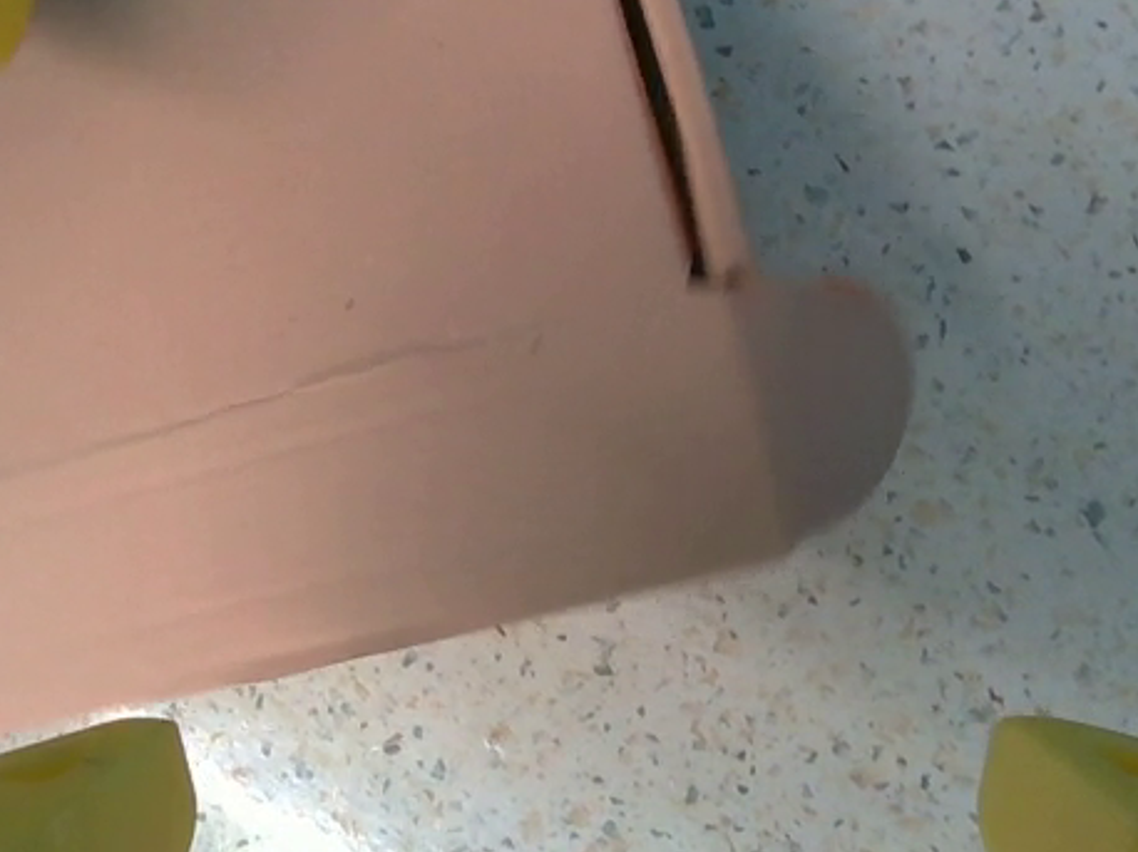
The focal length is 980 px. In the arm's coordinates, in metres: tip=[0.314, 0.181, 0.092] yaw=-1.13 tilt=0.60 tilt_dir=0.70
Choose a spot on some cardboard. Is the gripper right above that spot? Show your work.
Cardboard: at (299, 321)
Where the gripper would land: (661, 653)
Error right in the image ≈ -0.049 m
Error up in the image ≈ 0.053 m
Image right, in the arm's axes = (cos(yaw), sin(yaw)) = (cos(-1.13), sin(-1.13)) = (0.427, -0.904)
Image up, in the arm's axes = (-sin(yaw), cos(yaw)) = (0.904, 0.427)
Move = error right * image right + error up * image up = -0.049 * (0.427, -0.904) + 0.053 * (0.904, 0.427) = (0.027, 0.067) m
New position = tip + move = (0.314, 0.181) + (0.027, 0.067) = (0.341, 0.248) m
Distance to move = sqrt(0.027^2 + 0.067^2) = 0.072 m
Lined up (within 0.02 m)? 0.072 >= 0.02, so no
